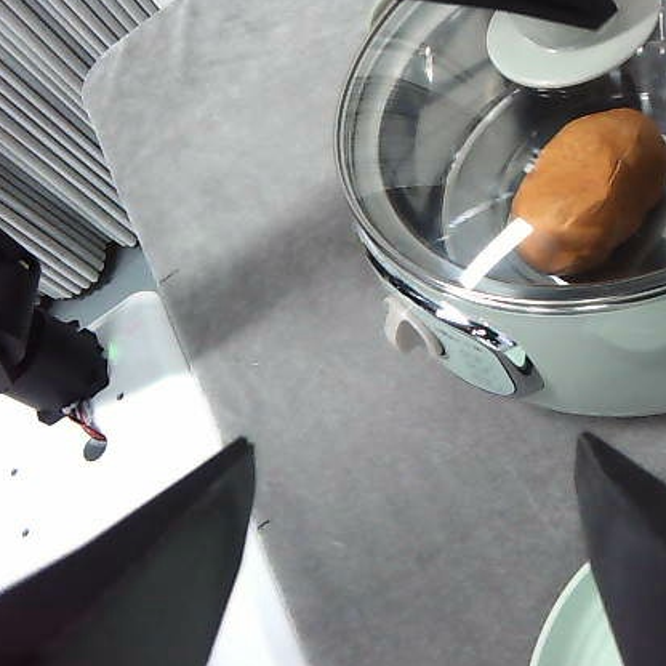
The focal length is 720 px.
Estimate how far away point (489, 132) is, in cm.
44.0
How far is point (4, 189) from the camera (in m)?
1.45
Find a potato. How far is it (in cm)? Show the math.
Location: (593, 188)
Opposite edges: (533, 265), (644, 118)
Apparent span = √((644 - 533)² + (265 - 118)²) = 184 px
True span ≈ 8.8 cm
Depth = focal length × true span / apparent span = 720 × 8.8 / 184 = 34.4 cm
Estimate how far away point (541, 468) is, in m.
0.38
